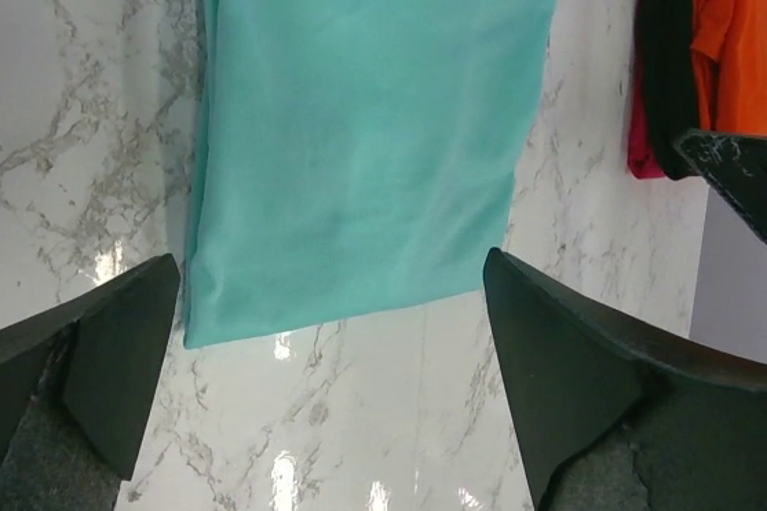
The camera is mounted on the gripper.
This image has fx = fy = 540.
[request] After a vertical flip (top swapped with bottom), which half of the image would the part of the crimson shirt at (x=641, y=142) be in, left or right?
[reply] Right
[request] In standard image coordinates, is the x value of the crimson shirt at (x=641, y=142) less than half the image width?
[reply] No
